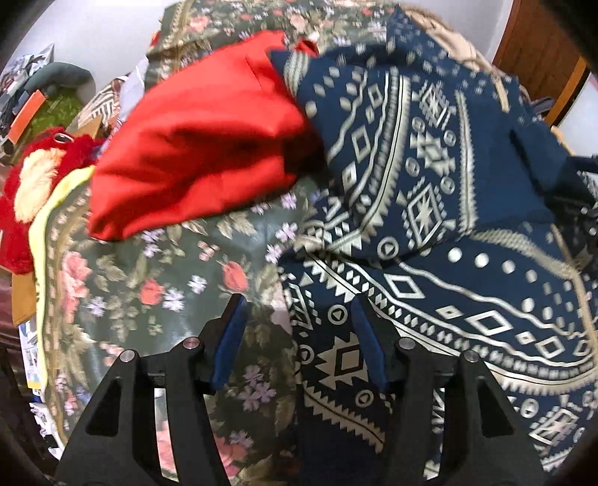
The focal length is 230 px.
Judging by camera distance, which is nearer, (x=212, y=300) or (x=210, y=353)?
(x=210, y=353)

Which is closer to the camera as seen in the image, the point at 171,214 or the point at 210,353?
the point at 210,353

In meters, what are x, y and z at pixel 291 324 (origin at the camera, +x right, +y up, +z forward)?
(-0.005, -0.050, 0.129)

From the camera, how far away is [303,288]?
0.440ft

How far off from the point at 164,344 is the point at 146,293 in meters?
0.039

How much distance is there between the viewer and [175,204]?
0.161 meters

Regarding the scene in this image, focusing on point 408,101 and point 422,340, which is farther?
point 408,101

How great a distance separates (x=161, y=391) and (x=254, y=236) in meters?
0.123

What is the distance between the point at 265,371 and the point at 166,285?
0.082m

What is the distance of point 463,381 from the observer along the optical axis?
5.0 centimetres

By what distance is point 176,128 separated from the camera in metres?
0.119

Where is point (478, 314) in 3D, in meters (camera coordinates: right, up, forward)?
(0.098, -0.041, 0.093)

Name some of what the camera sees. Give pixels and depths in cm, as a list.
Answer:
- red cloth (195, 150): 13.6 cm
- flowery bedspread (156, 299): 12.4 cm

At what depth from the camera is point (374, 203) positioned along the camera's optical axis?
132 millimetres

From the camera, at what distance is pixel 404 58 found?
0.155 meters

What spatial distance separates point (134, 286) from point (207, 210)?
8.1cm

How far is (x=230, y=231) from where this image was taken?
0.159 metres

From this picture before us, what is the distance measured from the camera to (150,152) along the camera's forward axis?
0.408ft
